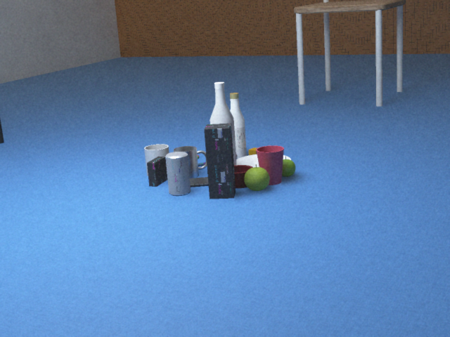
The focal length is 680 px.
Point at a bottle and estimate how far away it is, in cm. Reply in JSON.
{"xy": [238, 126], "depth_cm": 235.4}
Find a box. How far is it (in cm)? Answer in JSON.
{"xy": [157, 171], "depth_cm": 214.1}
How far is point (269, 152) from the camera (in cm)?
203.7
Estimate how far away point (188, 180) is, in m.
2.04
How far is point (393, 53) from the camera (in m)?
4.97
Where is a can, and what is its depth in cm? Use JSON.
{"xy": [178, 173], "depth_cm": 201.4}
